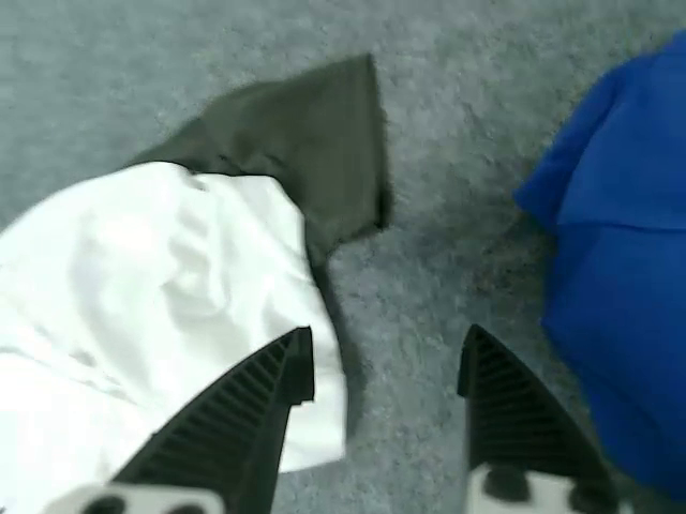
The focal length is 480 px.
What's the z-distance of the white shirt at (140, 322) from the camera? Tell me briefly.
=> Looking through the camera, the white shirt at (140, 322) is about 23.7 centimetres away.
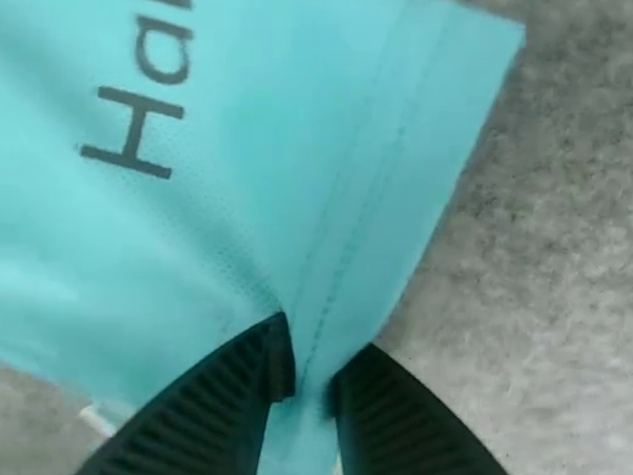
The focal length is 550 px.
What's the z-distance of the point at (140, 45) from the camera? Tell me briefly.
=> Looking through the camera, the point at (140, 45) is about 12.5 centimetres away.
